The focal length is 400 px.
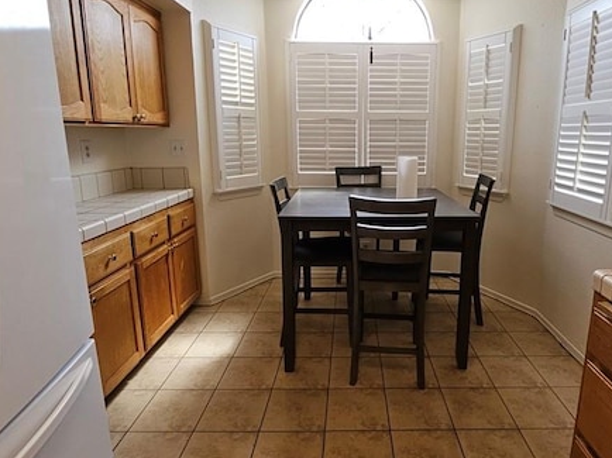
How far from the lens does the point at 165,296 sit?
2.63m

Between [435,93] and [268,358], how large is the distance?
8.11ft

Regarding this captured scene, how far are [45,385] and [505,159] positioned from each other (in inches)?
114

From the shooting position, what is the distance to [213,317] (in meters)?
3.02

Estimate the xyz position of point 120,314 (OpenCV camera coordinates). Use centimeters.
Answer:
(-90, 42, 215)

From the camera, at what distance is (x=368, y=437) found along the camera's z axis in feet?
5.82

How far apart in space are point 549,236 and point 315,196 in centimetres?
160

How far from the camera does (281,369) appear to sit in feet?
7.65

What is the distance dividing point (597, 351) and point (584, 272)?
122cm

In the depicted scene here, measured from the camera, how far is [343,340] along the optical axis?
2608mm

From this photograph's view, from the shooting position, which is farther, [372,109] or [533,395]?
[372,109]

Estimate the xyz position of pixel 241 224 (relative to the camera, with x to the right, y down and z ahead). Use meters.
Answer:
(-0.50, -0.04, 3.38)

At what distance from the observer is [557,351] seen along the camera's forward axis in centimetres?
230

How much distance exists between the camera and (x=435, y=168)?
11.1 feet

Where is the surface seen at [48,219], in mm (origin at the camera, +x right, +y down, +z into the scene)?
(-652, -29, 1126)

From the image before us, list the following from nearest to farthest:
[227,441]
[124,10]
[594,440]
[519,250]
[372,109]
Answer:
1. [594,440]
2. [227,441]
3. [124,10]
4. [519,250]
5. [372,109]

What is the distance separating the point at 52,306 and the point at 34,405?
0.23 meters

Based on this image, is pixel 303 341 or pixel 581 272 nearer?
pixel 581 272

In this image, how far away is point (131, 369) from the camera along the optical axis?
2321 millimetres

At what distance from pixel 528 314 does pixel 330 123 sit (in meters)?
2.20

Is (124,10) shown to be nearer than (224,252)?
Yes

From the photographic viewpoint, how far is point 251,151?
3317 millimetres

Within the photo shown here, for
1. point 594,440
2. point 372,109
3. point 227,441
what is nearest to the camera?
point 594,440
